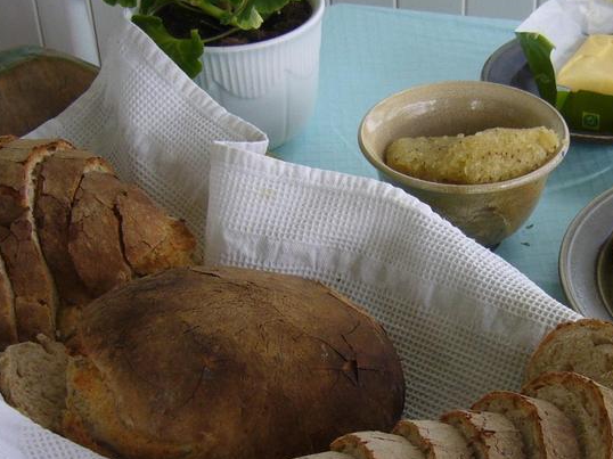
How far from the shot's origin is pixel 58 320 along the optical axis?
0.96 meters

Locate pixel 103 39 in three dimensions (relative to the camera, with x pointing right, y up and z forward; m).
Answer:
(-0.47, 0.44, 2.47)

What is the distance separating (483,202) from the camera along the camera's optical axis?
3.35 feet

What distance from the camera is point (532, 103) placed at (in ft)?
3.70

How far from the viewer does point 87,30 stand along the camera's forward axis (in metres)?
1.83

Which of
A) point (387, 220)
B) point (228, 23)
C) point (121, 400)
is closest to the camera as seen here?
point (121, 400)

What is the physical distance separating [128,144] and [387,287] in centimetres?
34

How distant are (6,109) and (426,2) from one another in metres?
1.11

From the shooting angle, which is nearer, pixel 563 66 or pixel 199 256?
pixel 199 256

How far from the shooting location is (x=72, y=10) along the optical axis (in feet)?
5.82

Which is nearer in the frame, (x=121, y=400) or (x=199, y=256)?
(x=121, y=400)

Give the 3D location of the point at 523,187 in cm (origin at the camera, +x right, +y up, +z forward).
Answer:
(21, 4, 102)

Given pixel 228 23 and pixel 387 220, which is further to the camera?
pixel 228 23

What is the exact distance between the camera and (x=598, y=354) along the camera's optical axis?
77 cm

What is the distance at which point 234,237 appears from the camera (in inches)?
39.0

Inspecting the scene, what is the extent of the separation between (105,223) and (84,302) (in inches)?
3.1

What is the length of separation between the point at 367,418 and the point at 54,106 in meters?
0.67

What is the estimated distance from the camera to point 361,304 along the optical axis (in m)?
0.97

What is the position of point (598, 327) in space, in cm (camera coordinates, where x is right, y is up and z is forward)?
(22, -8, 78)

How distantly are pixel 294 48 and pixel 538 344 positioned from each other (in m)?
0.51

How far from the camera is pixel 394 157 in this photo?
1.08 metres

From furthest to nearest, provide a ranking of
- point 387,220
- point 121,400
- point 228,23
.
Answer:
point 228,23 → point 387,220 → point 121,400

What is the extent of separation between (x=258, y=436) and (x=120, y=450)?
0.11 meters
